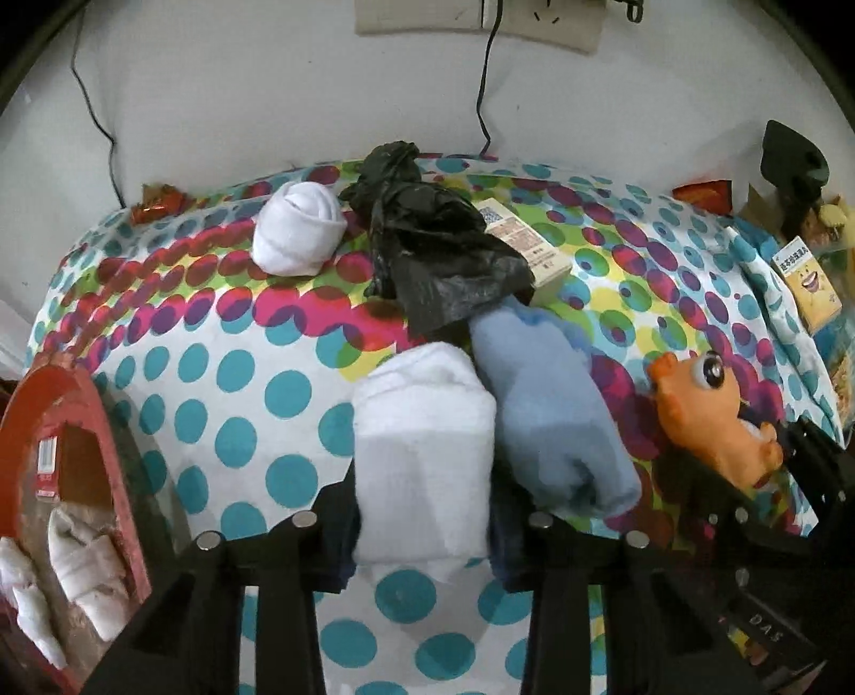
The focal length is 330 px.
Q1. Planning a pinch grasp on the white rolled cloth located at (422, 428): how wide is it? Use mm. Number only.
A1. 40

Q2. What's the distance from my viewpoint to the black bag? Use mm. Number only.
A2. 129

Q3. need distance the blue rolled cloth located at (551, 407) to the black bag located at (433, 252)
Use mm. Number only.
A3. 77

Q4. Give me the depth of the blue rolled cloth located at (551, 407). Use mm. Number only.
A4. 94

